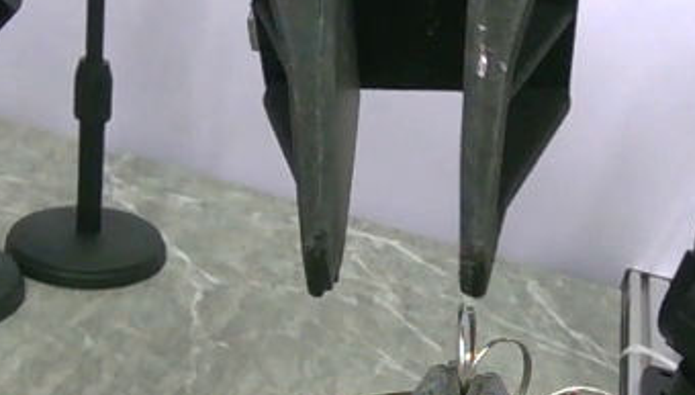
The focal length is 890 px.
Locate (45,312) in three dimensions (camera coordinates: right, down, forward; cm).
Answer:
(-19.7, 7.8, 62.7)

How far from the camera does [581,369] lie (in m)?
0.658

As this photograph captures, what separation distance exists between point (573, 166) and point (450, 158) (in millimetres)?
116

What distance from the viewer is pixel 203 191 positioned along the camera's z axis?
0.847 meters

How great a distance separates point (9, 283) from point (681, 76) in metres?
0.555

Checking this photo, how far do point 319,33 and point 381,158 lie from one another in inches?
27.24

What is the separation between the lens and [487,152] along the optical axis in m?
0.161

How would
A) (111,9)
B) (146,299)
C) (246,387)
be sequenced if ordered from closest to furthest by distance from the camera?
(246,387), (146,299), (111,9)

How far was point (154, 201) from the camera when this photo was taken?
81.4 centimetres

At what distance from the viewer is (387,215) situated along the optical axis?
0.877m

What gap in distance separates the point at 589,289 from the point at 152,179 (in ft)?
1.358

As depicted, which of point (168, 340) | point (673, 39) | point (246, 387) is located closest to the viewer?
point (246, 387)

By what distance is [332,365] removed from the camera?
61.9cm

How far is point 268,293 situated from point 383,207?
210mm

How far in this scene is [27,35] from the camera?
36.69 inches

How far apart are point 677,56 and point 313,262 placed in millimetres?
669

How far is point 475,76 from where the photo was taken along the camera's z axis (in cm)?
16.3

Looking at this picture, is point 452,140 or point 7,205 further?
point 452,140

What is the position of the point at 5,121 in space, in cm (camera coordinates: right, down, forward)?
(-31.8, -6.9, 91.5)

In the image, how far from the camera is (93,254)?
68.0cm

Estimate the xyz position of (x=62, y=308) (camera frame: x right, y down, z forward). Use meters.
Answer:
(-0.190, 0.077, 0.637)

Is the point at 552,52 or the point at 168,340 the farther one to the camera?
the point at 168,340
